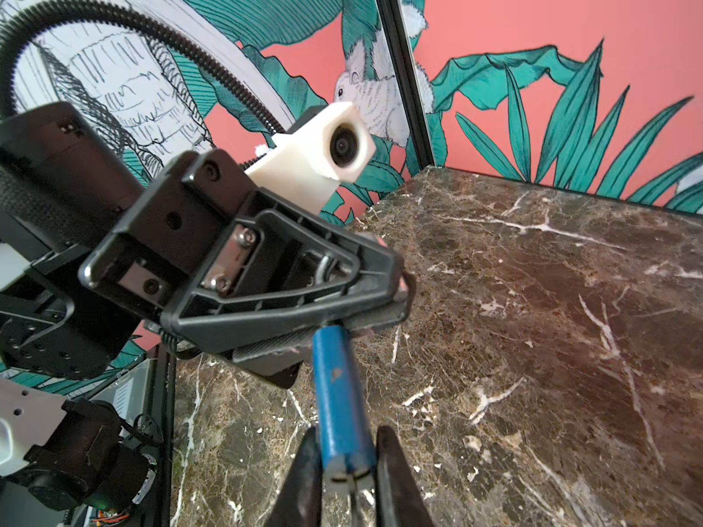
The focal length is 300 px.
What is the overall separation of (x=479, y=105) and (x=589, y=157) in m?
0.21

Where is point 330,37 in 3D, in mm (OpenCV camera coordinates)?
(-43, -419, 601)

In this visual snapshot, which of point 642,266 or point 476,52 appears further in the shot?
point 476,52

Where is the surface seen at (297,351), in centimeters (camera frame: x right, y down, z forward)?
(-2.0, 3.1, 10.8)

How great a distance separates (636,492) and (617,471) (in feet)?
0.05

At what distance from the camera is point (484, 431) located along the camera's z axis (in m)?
0.28

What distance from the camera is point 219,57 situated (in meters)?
0.52

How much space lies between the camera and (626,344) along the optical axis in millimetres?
293

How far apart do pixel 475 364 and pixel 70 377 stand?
0.36 meters

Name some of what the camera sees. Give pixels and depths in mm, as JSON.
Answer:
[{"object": "held padlock", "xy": [341, 402], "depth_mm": 77}]

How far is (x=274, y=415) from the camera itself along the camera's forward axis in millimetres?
391

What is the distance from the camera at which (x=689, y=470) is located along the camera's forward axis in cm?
21.7

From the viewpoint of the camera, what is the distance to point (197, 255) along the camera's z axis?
119 mm

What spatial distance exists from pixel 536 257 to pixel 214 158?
42.8cm

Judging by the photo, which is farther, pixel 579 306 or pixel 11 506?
pixel 11 506

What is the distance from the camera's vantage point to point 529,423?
275 mm

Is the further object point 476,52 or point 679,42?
point 476,52

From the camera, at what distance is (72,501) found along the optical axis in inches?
11.73
